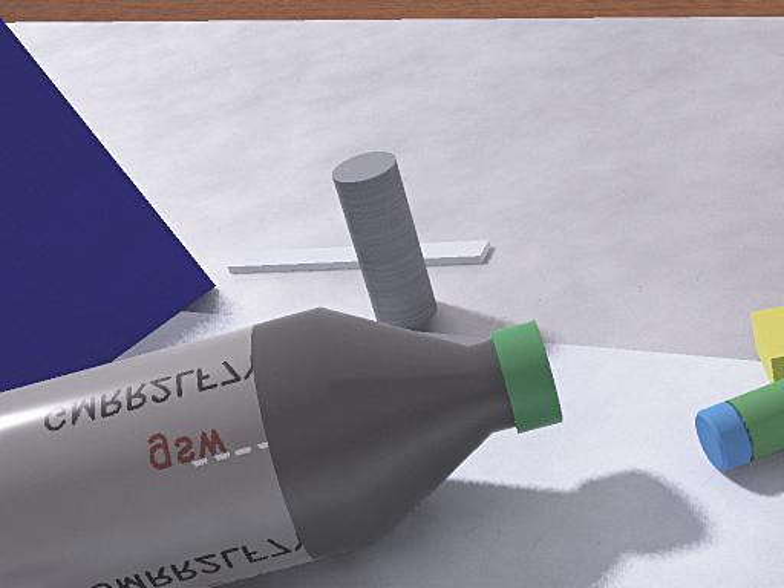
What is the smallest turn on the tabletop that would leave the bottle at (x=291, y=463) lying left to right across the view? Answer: approx. 5 degrees
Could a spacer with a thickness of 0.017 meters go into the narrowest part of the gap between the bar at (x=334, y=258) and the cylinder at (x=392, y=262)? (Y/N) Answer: Y
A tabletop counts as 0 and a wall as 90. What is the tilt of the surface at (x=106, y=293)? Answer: approx. 55 degrees
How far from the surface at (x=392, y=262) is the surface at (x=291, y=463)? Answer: approx. 0.142 meters
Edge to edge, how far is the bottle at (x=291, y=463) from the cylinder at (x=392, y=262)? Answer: approx. 0.072 meters
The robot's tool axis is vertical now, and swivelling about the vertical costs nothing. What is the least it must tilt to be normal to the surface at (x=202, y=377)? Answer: approx. 17 degrees
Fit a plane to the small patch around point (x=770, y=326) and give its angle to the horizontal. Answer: approx. 0 degrees
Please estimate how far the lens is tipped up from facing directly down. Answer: approx. 61 degrees
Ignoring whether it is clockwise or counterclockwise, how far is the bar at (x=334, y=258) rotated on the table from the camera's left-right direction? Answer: approx. 21 degrees
